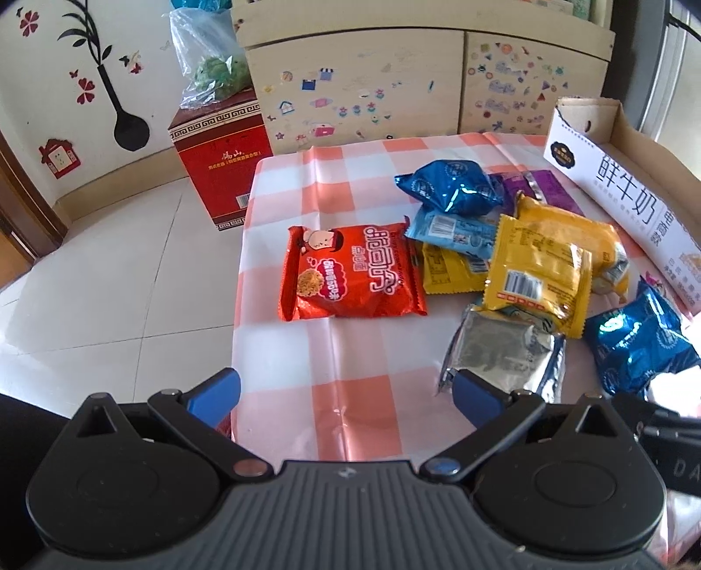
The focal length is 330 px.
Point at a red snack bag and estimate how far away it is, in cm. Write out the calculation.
Position in the image: (356, 270)
Endpoints: (282, 274), (418, 267)
Size in pixels = √((418 - 282)² + (274 - 267)²) = 136 px
True size ≈ 9.8 cm
Distance from the camera = focal length · true size / size in pixels = 330 · 9.8 / 136 = 23.8 cm
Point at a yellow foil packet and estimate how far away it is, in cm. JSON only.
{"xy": [541, 276], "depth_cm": 19.2}
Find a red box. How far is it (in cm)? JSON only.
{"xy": [220, 141], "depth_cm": 55.0}
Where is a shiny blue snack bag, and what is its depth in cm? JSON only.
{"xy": [454, 187], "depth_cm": 24.1}
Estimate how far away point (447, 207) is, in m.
0.250
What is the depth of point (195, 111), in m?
0.517
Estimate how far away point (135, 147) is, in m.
0.787
